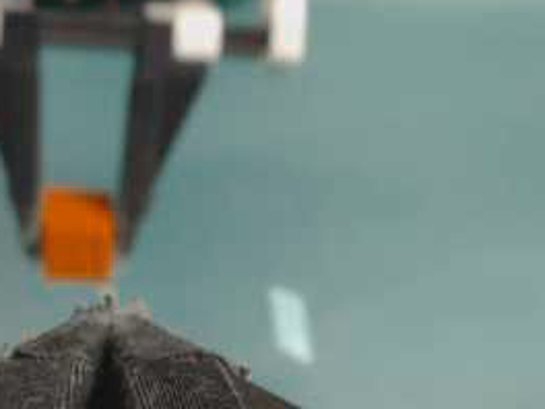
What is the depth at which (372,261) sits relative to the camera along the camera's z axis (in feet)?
1.88

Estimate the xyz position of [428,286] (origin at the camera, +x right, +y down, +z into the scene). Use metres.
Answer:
(0.065, 0.035, 0.566)

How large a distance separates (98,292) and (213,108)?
14.0 centimetres

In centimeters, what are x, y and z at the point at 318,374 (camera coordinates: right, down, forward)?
(1.8, 6.6, 51.0)

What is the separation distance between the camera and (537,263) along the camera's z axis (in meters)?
0.59

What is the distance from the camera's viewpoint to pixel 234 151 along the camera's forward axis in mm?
627

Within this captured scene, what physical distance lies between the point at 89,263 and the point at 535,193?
0.29 meters

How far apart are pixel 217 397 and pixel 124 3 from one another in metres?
0.34

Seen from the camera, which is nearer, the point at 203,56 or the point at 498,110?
the point at 203,56

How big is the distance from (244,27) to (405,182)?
0.21m

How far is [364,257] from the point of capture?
575 millimetres

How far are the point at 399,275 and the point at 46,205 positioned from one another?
0.21 metres

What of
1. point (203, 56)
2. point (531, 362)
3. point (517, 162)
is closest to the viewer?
point (203, 56)

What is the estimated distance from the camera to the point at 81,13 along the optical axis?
41.0 centimetres

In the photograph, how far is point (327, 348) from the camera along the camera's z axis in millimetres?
525

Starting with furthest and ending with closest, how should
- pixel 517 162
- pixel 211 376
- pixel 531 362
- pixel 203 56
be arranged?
pixel 517 162
pixel 531 362
pixel 203 56
pixel 211 376

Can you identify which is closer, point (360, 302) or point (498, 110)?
point (360, 302)

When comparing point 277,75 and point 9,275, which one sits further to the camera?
point 277,75

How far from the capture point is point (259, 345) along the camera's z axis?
0.52 meters

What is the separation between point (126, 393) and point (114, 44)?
0.33m

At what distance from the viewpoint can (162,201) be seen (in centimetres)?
58.8

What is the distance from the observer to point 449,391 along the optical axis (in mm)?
516

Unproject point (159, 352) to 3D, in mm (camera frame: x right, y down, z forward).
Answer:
(-9, 11, 101)
